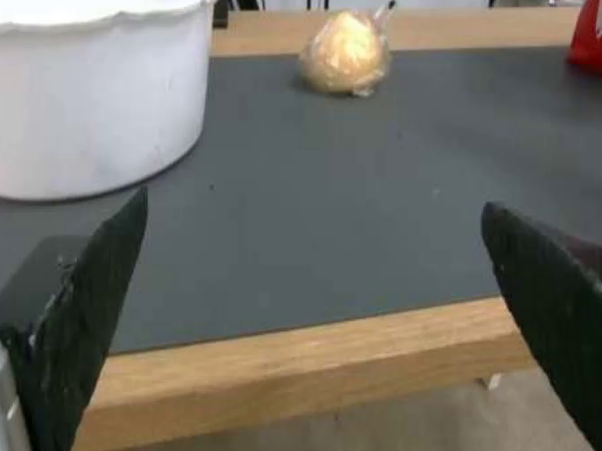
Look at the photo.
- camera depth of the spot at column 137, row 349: 19.5 centimeters.
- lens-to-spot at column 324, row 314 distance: 22.0 centimeters.
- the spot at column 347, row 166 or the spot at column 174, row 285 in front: The spot at column 174, row 285.
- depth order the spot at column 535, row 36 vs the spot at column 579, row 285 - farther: The spot at column 535, row 36.
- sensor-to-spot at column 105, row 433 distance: 18.0 centimeters.
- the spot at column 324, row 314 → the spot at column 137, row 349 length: 9.0 centimeters.
